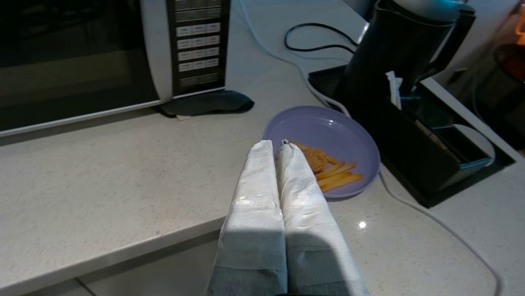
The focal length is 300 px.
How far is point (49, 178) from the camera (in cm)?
43.1
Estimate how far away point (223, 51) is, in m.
0.485
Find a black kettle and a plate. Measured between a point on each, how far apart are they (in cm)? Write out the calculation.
Black kettle: pixel (411, 24), depth ≈ 43.7 cm
Plate: pixel (314, 126), depth ≈ 54.9 cm
Offset across the image ≈ 18.0 cm
Depth offset = 54.9 − 43.7 = 11.2 cm
Straight-line distance = √(offset across the image² + depth offset²) = √(18.0² + 11.2²) = 21.2 cm
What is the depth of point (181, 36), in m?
0.434
